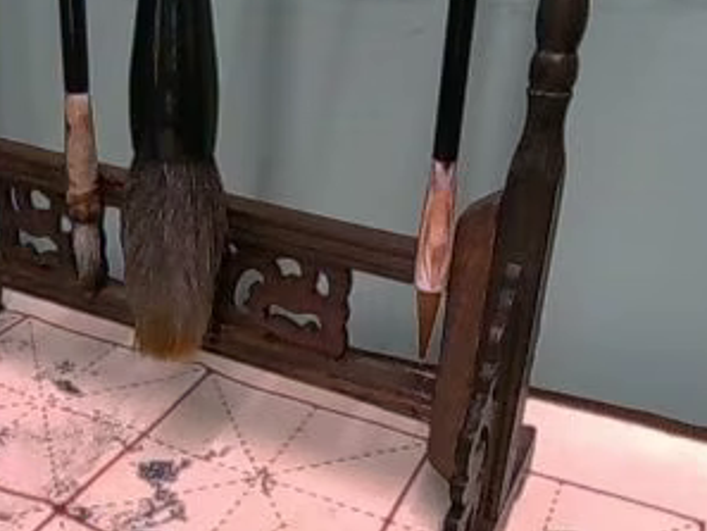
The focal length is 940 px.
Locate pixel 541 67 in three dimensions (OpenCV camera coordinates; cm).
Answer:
(4.8, -5.1, 24.2)

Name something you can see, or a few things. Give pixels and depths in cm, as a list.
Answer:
- brush rack [489, 386]: 26.5 cm

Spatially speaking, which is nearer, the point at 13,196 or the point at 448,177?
the point at 448,177

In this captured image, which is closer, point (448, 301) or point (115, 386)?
point (448, 301)

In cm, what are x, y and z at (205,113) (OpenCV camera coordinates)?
(-4.3, -4.4, 27.2)

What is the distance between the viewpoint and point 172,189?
27.4 cm

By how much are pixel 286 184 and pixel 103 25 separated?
112 millimetres

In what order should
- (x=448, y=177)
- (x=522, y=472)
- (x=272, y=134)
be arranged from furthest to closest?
(x=272, y=134), (x=522, y=472), (x=448, y=177)

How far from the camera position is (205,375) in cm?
40.3

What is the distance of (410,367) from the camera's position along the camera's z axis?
1.000 feet

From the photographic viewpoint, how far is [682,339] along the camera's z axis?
38.9 centimetres

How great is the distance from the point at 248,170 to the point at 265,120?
0.026m

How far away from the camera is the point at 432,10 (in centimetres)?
37.4

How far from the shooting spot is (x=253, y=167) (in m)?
0.428

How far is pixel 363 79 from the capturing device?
39.6cm

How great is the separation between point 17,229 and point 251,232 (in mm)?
106

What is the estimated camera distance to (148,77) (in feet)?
0.865

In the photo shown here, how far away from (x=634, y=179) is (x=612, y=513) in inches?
5.03
